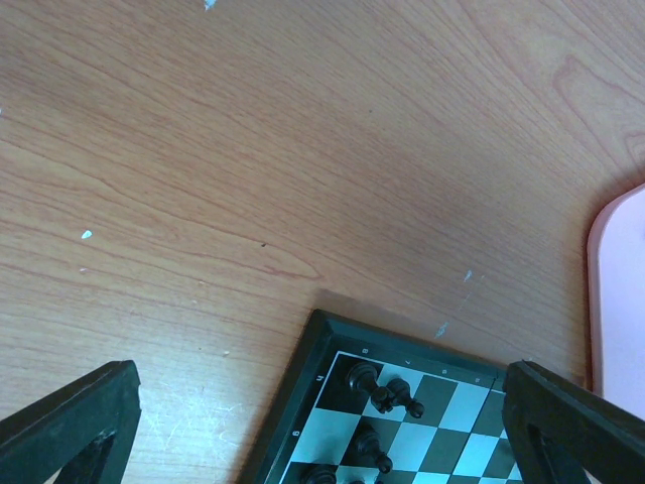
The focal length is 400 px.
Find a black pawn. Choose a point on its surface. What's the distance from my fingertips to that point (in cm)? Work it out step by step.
Where the fingertips would meet: pixel (321, 386), depth: about 9.5 cm
Black pawn: pixel (413, 405), depth: about 21.1 cm
Ahead = object depth - fingertip depth = 21.1 - 9.5 = 11.6 cm
Right of the fingertips: about 5.0 cm
Down from the fingertips: about 5.2 cm
Distance = sqrt(ahead^2 + right^2 + down^2) = sqrt(11.6^2 + 5.0^2 + 5.2^2) = 13.7 cm
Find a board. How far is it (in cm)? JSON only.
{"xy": [456, 444], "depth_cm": 26.0}
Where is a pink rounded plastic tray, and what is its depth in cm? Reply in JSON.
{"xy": [617, 237], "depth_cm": 30.6}
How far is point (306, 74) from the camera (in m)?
0.18
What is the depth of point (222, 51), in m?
0.16
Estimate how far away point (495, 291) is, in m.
0.27
